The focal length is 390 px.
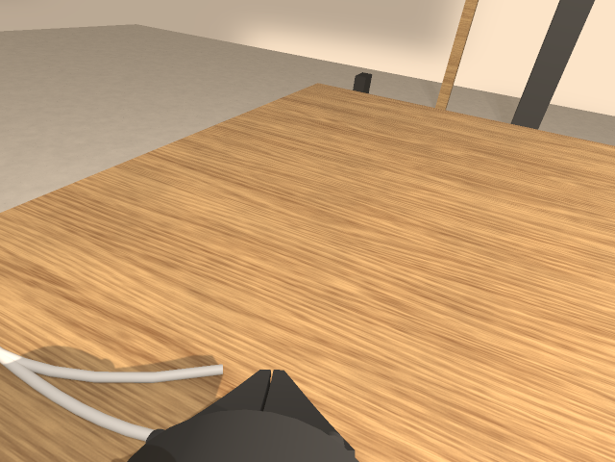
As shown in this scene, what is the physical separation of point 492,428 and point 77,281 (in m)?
0.229

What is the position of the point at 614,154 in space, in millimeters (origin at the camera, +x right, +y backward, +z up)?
(431, -541, 107)

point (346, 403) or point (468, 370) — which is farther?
point (468, 370)

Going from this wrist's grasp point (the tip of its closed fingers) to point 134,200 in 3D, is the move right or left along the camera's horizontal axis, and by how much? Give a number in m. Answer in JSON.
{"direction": "left", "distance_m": 0.122}

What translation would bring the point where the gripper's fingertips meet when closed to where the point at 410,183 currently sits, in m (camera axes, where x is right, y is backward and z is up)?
(0.117, -0.237, 0.104)

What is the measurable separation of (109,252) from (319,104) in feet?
1.418

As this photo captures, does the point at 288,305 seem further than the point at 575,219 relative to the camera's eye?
No

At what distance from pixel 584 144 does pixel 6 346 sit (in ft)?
2.274

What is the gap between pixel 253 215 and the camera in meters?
0.303

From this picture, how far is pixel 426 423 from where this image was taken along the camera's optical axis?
0.172 metres

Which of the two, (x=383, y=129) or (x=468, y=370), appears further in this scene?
(x=383, y=129)

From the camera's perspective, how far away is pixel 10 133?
6.107ft

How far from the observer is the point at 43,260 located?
23.4 centimetres

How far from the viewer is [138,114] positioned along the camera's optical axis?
2286mm

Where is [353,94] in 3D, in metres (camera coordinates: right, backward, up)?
(0.080, -0.671, 0.237)

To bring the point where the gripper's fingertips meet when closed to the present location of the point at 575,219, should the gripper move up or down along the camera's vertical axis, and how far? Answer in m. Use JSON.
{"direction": "up", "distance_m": 0.066}

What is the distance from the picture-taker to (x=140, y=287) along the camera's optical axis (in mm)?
223

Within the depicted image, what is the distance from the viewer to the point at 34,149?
1741 millimetres

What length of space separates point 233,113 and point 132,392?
2503 millimetres

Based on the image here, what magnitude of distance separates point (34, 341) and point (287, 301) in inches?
5.01

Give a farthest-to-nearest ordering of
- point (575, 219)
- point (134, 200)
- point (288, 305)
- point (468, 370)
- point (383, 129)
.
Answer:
point (383, 129) → point (575, 219) → point (134, 200) → point (288, 305) → point (468, 370)

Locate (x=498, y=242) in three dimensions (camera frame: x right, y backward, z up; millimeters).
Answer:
(153, -309, -9)

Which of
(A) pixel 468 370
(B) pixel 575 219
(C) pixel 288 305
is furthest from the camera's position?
(B) pixel 575 219

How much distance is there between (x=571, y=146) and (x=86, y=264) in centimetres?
61.6

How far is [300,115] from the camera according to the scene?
1.755 feet

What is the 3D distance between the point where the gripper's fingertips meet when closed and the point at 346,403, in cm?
4.7

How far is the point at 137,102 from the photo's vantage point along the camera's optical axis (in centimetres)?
246.7
